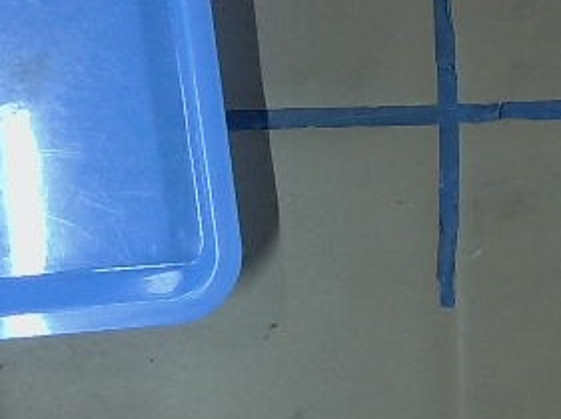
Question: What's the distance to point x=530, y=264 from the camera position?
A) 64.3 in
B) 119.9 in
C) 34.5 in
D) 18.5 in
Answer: D

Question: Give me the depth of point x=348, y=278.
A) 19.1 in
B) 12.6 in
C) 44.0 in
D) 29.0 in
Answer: A

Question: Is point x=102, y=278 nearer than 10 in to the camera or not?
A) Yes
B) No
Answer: B

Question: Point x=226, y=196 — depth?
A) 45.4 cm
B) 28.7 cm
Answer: A

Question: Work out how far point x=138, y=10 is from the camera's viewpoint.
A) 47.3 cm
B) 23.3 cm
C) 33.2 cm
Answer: A

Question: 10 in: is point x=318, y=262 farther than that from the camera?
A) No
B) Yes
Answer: B

